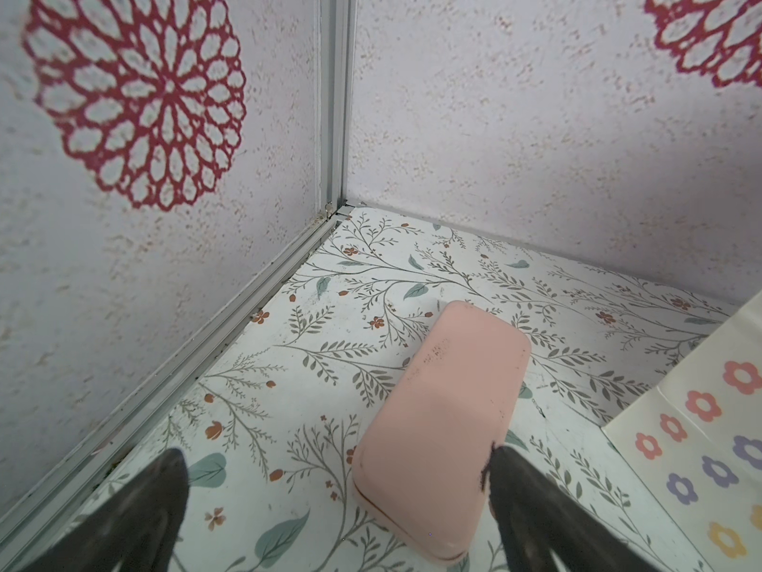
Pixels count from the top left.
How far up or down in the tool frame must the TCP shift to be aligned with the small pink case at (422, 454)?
Down by 7.3 cm.

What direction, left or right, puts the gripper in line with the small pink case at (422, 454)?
Right.

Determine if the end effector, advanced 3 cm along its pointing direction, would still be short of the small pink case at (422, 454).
Yes.

